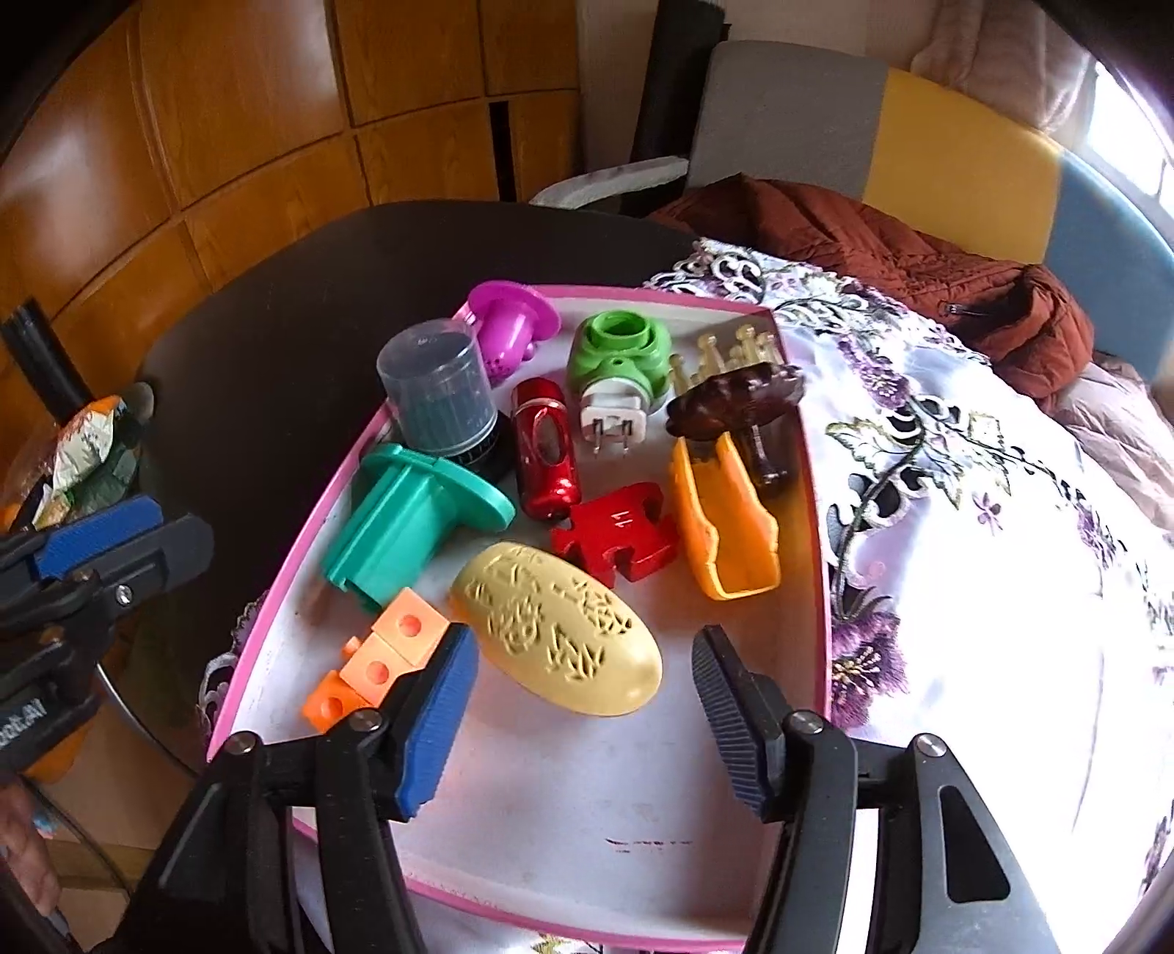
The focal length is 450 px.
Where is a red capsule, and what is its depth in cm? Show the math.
Location: (547, 459)
Edges: (516, 453), (573, 445)
Apparent span = √((573 − 516)² + (453 − 445)²) = 58 px
Actual span ≈ 2.3 cm
Depth = focal length × actual span / apparent span = 450 × 2.3 / 58 = 17.8 cm
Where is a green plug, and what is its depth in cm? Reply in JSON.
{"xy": [621, 368], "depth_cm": 19.2}
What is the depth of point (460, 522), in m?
0.17
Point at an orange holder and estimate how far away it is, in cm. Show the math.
Location: (727, 514)
Edges: (677, 527), (761, 505)
Apparent span = √((761 − 677)² + (527 − 505)²) = 87 px
Actual span ≈ 3.2 cm
Depth = focal length × actual span / apparent span = 450 × 3.2 / 87 = 16.6 cm
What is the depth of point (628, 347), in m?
0.20
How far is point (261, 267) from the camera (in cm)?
49.8
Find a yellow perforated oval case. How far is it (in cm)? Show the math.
Location: (558, 639)
Edges: (522, 686), (594, 579)
Apparent span = √((594 − 522)² + (686 − 579)²) = 129 px
Actual span ≈ 4.0 cm
Depth = focal length × actual span / apparent span = 450 × 4.0 / 129 = 14.0 cm
